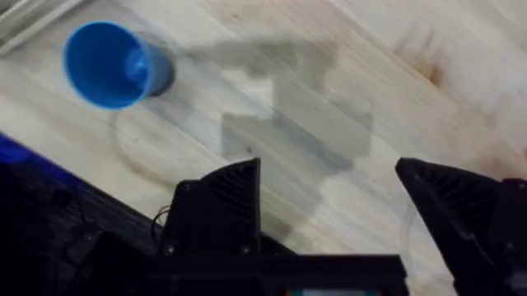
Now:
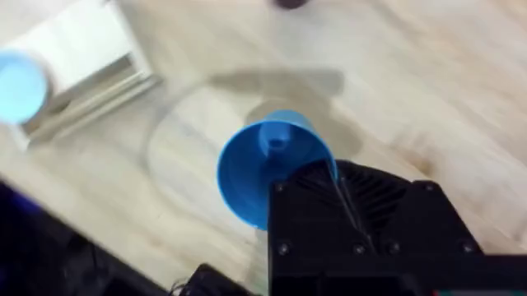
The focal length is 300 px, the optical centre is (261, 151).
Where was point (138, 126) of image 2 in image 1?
hidden
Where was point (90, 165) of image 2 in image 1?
[51, 82]
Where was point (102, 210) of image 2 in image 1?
[70, 135]
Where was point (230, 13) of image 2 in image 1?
out of view
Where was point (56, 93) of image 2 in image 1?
out of view
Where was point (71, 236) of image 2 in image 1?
[56, 192]
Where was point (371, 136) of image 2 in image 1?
[376, 38]
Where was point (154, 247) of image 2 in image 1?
[134, 175]
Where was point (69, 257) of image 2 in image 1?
[57, 213]
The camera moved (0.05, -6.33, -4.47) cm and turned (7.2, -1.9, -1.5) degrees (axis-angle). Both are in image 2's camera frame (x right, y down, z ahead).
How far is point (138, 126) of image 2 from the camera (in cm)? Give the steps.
Match in image 1: hidden, so can't triangulate
Depth: about 41.5 cm
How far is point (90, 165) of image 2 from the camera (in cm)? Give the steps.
Match in image 1: (51, 82)
Lens distortion: small
With the camera's turn undone = (51, 82) rotated by (-7.2, 1.9, 1.5) degrees = (71, 117)
Parallax in y = 117 - 165 = -48 px
Pixels from centre = 117 - 151 = -34 px
Depth = (focal length * move down - pixels from centre * move ahead) / parallax = (300 * (-6.33) - (-34) * (-4.47)) / (-48) = (-1899 - 151.98) / (-48) = -2050.98 / (-48) = 42.7 cm
